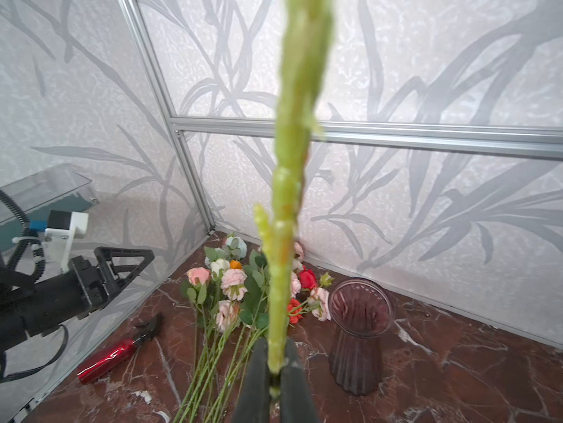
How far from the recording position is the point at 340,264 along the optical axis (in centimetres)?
72.2

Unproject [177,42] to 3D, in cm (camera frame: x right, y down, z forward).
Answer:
(-26.5, -40.1, 59.4)

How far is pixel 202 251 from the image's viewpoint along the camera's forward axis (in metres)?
0.84

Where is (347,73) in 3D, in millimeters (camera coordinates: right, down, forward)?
(120, -239, 449)

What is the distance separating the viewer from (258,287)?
60.3 cm

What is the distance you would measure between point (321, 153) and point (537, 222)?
1.312 feet

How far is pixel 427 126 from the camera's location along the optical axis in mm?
406

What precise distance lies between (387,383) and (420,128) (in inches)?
17.74

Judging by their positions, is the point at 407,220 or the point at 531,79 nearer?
the point at 531,79

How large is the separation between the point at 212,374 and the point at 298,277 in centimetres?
28.0

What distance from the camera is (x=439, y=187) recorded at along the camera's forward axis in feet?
1.56

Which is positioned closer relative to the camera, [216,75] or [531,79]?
[531,79]

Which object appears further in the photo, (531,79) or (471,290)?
(471,290)

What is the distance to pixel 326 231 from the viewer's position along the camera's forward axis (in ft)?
2.25

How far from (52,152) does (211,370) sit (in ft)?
1.93

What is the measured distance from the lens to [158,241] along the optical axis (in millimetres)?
805

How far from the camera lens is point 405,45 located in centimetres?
38.7

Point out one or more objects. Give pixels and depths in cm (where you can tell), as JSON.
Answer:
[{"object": "red bottle", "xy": [107, 360], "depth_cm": 53.7}, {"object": "dark pink vase", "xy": [359, 330]}]
